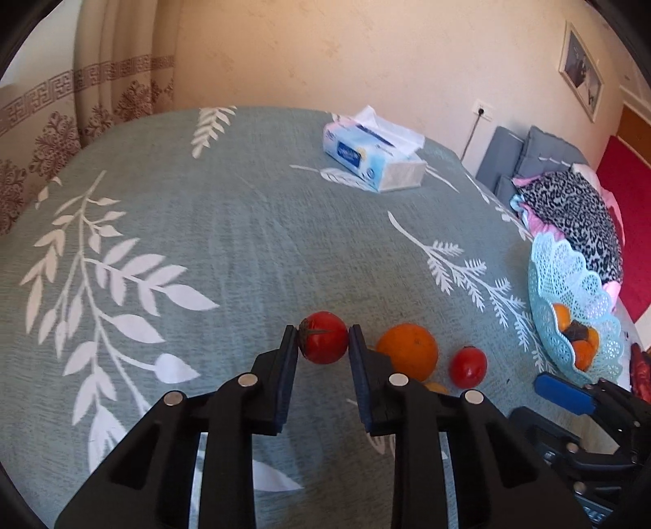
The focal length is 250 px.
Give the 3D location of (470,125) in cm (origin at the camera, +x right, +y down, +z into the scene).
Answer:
(83.1, -80.5, 105.6)

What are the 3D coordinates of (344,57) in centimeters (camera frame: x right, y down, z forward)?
(8.8, -85.3, 74.3)

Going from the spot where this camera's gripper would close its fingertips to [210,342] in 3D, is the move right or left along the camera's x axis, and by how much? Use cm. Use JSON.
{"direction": "left", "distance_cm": 6.7}

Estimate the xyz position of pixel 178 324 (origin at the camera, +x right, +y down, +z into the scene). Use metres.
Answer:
(-0.090, 0.035, 0.136)

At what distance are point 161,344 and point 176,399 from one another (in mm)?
78

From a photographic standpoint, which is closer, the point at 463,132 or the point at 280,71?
the point at 280,71

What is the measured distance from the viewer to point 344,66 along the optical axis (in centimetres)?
77.3

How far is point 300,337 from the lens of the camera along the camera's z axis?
117 millimetres

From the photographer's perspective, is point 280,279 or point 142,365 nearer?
point 142,365

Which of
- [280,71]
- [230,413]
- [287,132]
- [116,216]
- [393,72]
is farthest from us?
[393,72]

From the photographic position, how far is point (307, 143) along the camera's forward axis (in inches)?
13.50

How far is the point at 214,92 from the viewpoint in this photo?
2.413 ft

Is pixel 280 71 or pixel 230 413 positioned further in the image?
pixel 280 71

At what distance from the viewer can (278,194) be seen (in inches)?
9.48

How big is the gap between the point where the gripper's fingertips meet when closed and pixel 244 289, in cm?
6.7

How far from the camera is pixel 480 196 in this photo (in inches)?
14.70

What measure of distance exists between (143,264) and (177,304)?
49 mm

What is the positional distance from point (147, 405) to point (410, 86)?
4.258 ft

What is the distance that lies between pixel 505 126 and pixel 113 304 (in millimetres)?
1847

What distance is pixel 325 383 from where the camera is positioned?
13.4 cm

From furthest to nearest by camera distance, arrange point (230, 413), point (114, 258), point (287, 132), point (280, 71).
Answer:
point (280, 71), point (287, 132), point (114, 258), point (230, 413)

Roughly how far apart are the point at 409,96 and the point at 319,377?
123.2 centimetres

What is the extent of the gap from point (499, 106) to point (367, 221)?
1.539 metres

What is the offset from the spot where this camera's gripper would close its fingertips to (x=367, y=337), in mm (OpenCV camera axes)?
(30, 11, 29)

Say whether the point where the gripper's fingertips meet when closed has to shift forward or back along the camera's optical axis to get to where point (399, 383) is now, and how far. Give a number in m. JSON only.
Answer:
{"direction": "back", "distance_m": 0.055}

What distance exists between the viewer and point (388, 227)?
24.1 centimetres

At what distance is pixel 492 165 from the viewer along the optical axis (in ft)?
3.855
